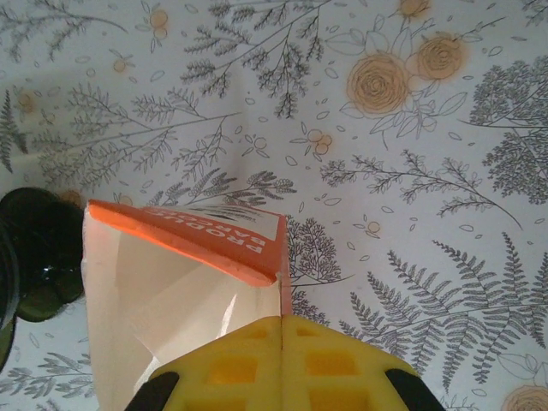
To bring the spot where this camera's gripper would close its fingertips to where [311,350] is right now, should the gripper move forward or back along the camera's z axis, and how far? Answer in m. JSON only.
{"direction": "back", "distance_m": 0.022}

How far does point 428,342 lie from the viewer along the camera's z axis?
0.221 meters

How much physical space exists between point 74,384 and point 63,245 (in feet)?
0.363

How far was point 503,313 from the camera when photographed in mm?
215

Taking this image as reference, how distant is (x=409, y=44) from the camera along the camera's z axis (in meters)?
0.214

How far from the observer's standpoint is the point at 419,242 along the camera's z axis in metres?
0.219

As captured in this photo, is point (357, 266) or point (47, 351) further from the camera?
point (47, 351)

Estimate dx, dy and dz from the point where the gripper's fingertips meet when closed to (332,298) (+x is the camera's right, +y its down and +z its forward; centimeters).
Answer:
(3.7, 2.8, 13.4)

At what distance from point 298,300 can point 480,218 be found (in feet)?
0.427

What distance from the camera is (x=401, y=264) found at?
0.221 metres

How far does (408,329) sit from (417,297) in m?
0.022

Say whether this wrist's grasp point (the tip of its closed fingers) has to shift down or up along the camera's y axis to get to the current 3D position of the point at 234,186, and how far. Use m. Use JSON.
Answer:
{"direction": "up", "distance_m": 0.049}

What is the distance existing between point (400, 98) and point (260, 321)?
0.184 meters

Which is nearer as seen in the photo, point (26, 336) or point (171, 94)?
point (171, 94)

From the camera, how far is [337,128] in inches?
8.71

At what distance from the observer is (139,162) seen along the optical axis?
9.38 inches

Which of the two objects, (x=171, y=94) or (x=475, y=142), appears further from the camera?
(x=171, y=94)

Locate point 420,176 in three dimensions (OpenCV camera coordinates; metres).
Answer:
(0.094, -0.019, 0.217)

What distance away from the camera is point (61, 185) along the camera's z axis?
24.6 centimetres

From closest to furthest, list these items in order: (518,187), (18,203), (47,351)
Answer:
(518,187) → (18,203) → (47,351)

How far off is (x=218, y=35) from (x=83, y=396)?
0.284 meters

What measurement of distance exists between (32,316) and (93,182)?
10.6 centimetres

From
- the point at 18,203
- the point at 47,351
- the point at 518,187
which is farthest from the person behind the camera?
the point at 47,351

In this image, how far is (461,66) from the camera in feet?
0.691

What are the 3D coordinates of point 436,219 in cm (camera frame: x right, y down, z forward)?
(10.4, 0.9, 21.7)

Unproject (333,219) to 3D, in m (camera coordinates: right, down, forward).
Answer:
(0.038, 0.010, 0.225)

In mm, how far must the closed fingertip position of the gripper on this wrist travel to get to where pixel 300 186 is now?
142
